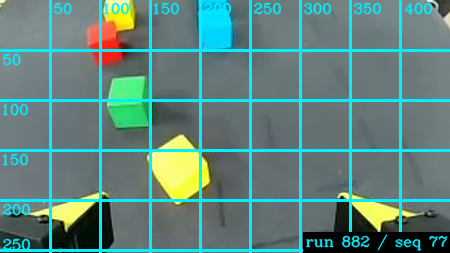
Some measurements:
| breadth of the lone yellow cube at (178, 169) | 0.033 m. |
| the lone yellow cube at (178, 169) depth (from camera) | 0.191 m. |
